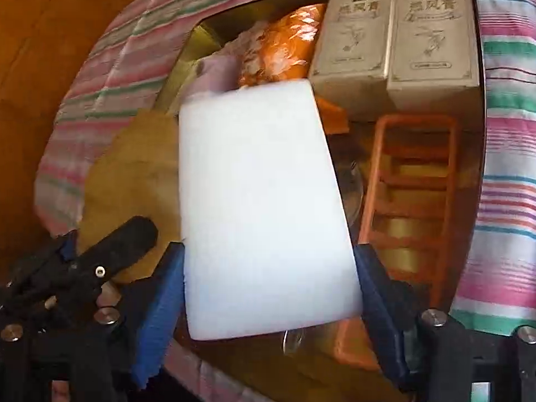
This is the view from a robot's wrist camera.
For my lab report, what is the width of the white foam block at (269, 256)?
roughly 5.5 cm
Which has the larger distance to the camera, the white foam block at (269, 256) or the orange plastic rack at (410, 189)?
the orange plastic rack
